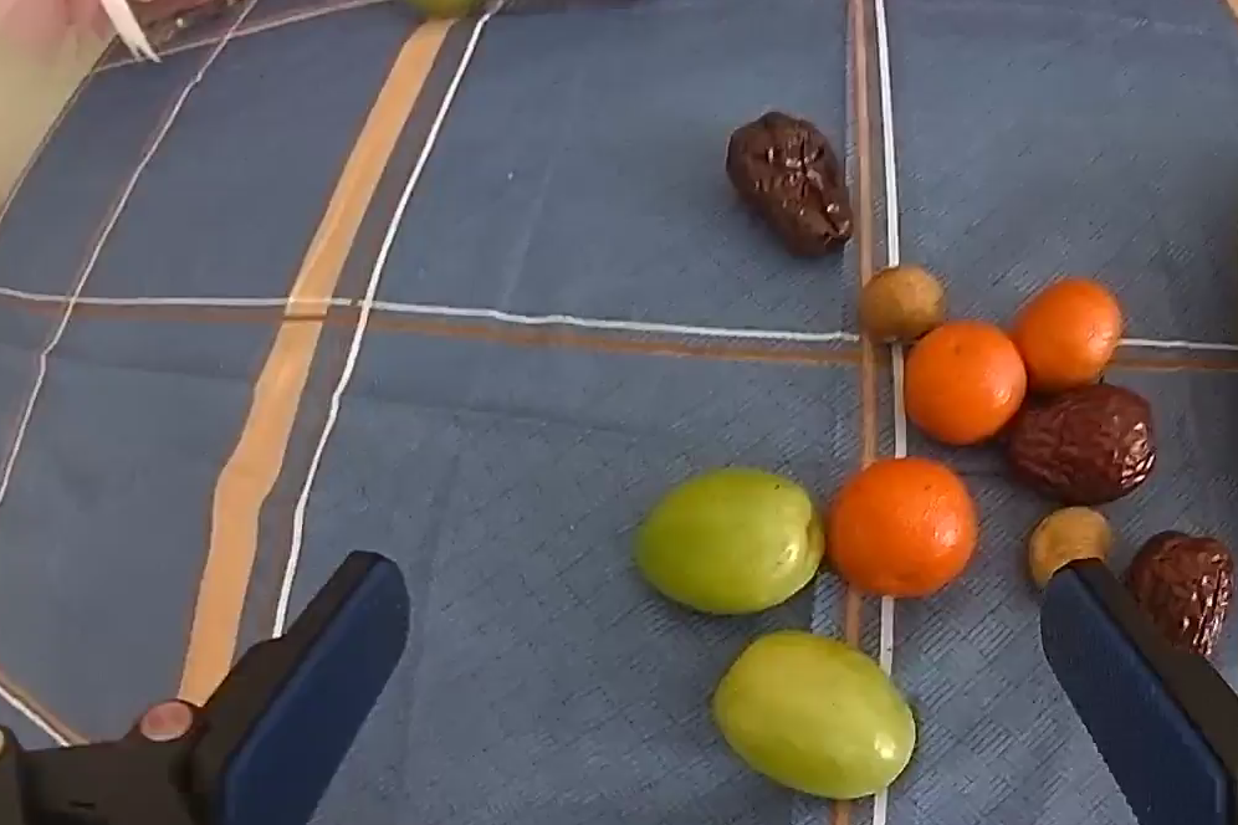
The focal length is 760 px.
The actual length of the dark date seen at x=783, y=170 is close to 5.4 centimeters.
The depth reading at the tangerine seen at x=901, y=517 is 18.4 centimeters.
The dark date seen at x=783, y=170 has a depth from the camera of 25.4 centimeters.
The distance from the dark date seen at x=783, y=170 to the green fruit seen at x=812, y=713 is 17.1 centimeters.
